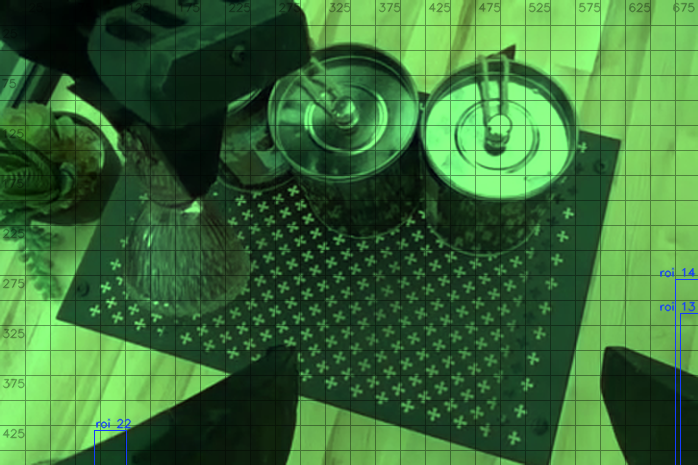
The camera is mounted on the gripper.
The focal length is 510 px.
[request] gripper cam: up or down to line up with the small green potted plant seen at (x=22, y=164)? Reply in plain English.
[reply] Up, in the image.
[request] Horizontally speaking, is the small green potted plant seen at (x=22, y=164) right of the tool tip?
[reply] no
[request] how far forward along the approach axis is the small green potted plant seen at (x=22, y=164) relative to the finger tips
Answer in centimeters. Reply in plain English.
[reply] 30.2 cm or so.
